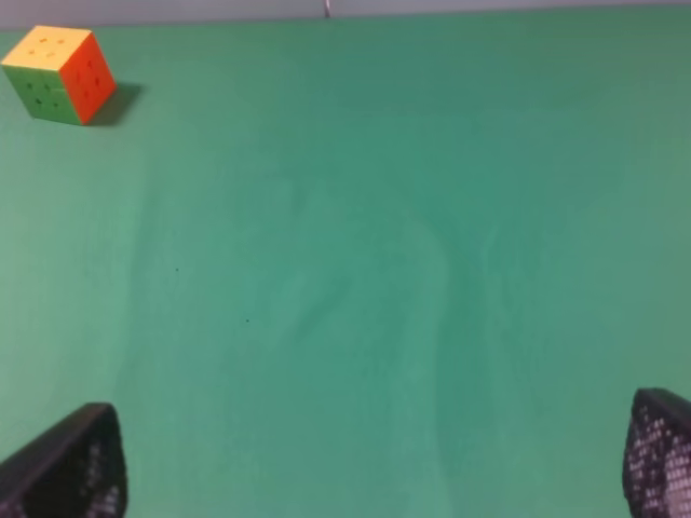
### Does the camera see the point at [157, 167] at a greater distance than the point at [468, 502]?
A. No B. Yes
B

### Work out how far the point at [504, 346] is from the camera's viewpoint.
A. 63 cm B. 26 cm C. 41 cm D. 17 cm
C

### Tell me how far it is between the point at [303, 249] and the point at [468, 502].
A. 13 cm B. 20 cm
B

